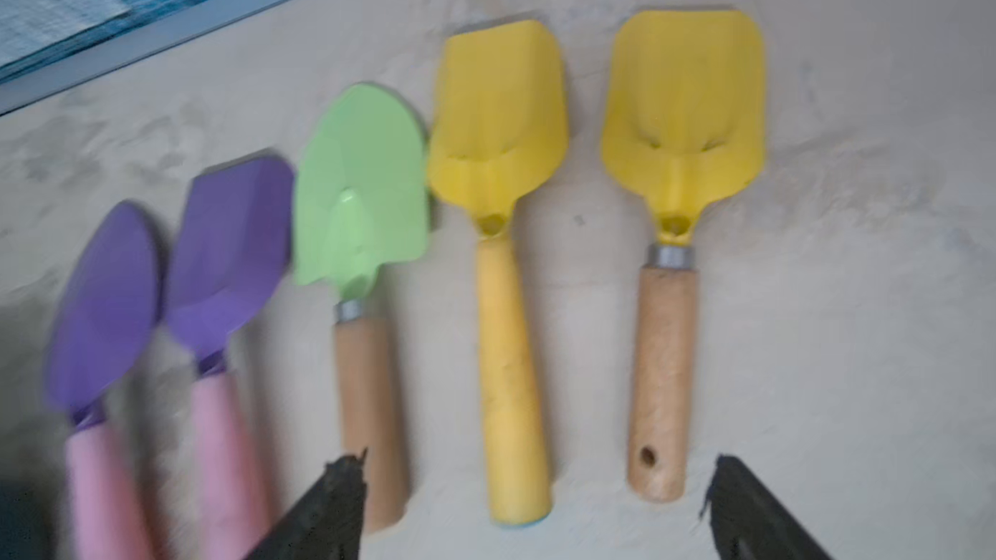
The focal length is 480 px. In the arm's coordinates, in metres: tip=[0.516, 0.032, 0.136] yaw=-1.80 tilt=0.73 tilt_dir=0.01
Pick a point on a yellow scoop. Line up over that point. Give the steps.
Yellow scoop: at (500, 134)
Where the gripper would land: (598, 418)
Gap right in the image ≈ -0.034 m
Gap up in the image ≈ 0.108 m
Image right, in the arm's axes = (cos(yaw), sin(yaw)) = (cos(-1.80), sin(-1.80)) = (-0.227, -0.974)
Image up, in the arm's axes = (-sin(yaw), cos(yaw)) = (0.974, -0.227)
Move = gap right · image right + gap up · image up = -0.034 · (-0.227, -0.974) + 0.108 · (0.974, -0.227) = (0.113, 0.009) m
Target = tip + move = (0.516, 0.032) + (0.113, 0.009) = (0.629, 0.041) m
Length of the move = √(0.113² + 0.009²) = 0.113 m
Lined up to begin with (within 0.02 m)? 0.113 ≥ 0.02, so no
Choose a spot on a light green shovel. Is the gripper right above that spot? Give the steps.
Light green shovel: at (362, 173)
Where the gripper would land: (598, 418)
Gap right in the image ≈ -0.108 m
Gap up in the image ≈ 0.101 m
Image right, in the arm's axes = (cos(yaw), sin(yaw)) = (cos(-1.80), sin(-1.80)) = (-0.227, -0.974)
Image up, in the arm's axes = (-sin(yaw), cos(yaw)) = (0.974, -0.227)
Move = gap right · image right + gap up · image up = -0.108 · (-0.227, -0.974) + 0.101 · (0.974, -0.227) = (0.123, 0.082) m
Target = tip + move = (0.516, 0.032) + (0.123, 0.082) = (0.639, 0.114) m
Length of the move = √(0.123² + 0.082²) = 0.148 m
Lined up (within 0.02 m)? 0.148 ≥ 0.02, so no
